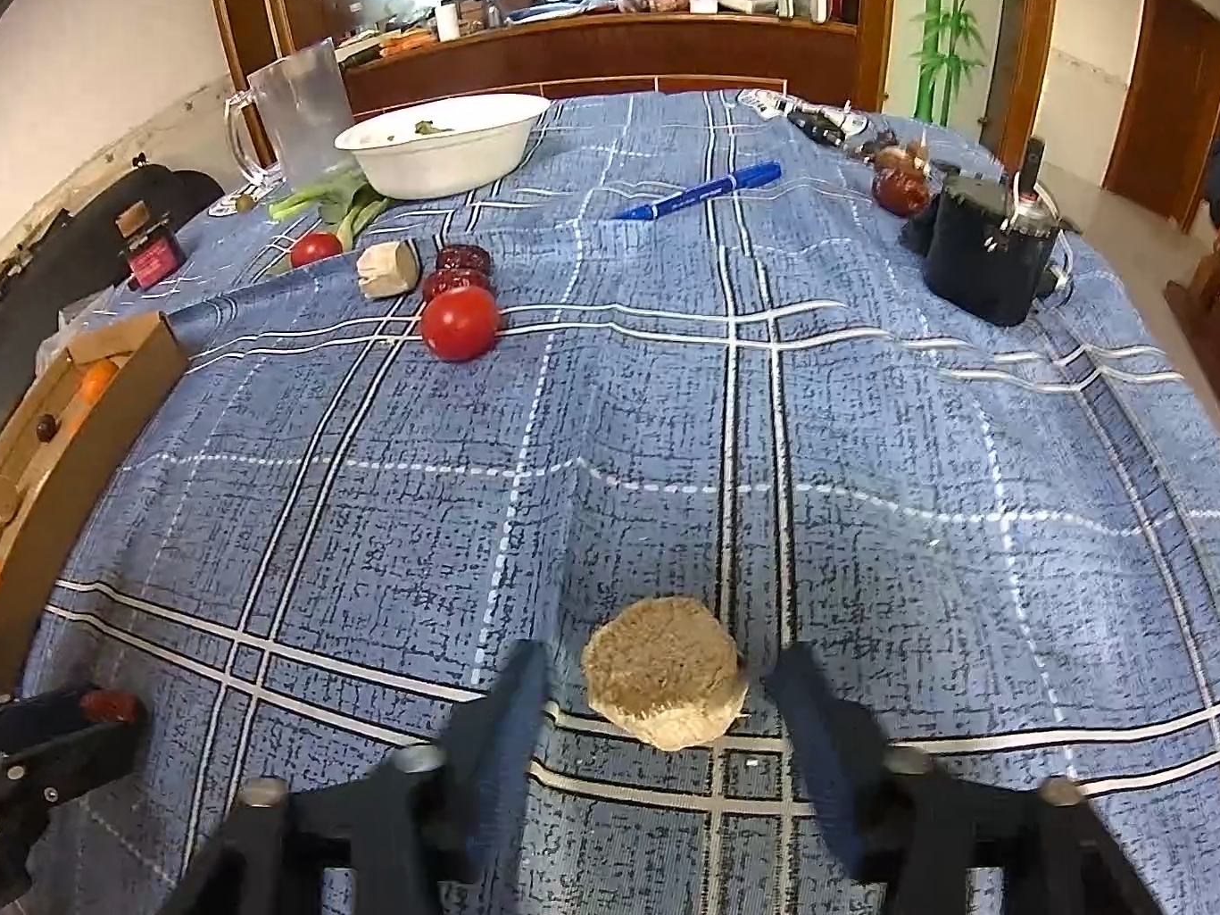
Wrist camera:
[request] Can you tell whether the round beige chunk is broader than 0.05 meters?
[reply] No
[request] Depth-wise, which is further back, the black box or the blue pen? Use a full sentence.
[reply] Comparing how far the black box and the blue pen are from the camera, the farther is the blue pen.
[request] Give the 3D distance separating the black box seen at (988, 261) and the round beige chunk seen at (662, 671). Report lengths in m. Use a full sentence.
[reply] The black box and the round beige chunk are 0.208 meters apart.
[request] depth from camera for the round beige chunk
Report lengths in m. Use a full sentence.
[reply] The z-distance from the camera to the round beige chunk is 0.103 meters.
